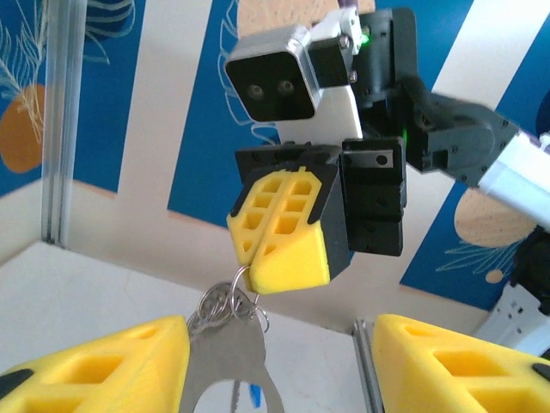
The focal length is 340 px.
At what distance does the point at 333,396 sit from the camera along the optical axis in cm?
58.8

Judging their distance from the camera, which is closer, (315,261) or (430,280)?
(315,261)

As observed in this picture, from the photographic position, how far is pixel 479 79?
1.945ft

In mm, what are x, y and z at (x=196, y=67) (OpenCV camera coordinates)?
(-145, -253, 616)

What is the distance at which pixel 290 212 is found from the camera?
159 millimetres

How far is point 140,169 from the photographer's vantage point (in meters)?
0.70

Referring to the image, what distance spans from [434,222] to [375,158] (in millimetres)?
583

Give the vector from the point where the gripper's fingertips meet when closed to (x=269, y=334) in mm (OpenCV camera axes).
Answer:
(-14, 220, 577)

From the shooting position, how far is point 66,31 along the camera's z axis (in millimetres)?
583

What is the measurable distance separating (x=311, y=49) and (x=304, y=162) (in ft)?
0.18

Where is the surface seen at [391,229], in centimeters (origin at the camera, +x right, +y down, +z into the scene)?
(6.6, 1.3, 19.1)

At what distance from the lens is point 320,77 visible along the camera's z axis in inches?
6.61

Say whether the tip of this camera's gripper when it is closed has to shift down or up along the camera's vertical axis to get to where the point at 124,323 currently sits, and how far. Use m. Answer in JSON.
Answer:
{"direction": "down", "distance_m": 0.170}

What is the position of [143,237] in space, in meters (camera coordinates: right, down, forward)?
(-0.296, 0.072, 0.759)

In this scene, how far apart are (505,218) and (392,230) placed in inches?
25.13

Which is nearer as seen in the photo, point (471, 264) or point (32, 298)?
point (32, 298)

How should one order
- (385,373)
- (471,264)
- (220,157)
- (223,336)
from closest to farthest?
(385,373) < (223,336) < (220,157) < (471,264)

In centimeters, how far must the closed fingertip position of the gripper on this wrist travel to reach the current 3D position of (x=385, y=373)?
2.9

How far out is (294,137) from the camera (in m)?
0.21

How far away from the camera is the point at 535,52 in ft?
1.87

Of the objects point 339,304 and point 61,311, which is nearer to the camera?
point 61,311

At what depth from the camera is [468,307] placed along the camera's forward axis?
77.4 centimetres

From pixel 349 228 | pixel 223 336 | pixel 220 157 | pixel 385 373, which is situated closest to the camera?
pixel 385 373

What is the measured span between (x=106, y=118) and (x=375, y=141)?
2.063ft

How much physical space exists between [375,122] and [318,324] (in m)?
0.66

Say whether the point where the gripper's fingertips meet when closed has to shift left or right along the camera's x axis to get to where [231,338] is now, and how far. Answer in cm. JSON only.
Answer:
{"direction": "left", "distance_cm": 2.0}

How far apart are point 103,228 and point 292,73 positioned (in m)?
0.72
